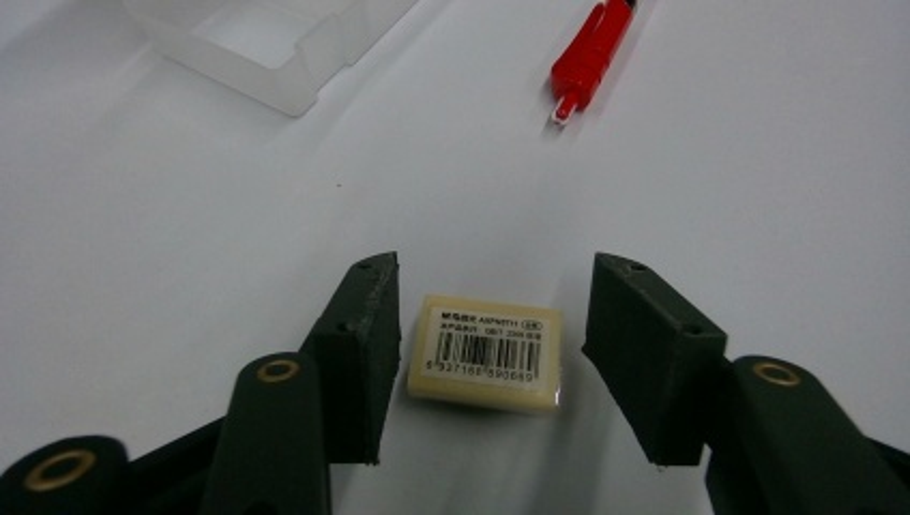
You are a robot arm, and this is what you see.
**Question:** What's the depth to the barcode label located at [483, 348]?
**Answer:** 10.5 centimeters

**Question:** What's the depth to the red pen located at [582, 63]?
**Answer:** 14.8 centimeters

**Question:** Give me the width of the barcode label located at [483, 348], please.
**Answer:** 1.6 centimeters

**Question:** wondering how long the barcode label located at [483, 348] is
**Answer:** 2.7 centimeters

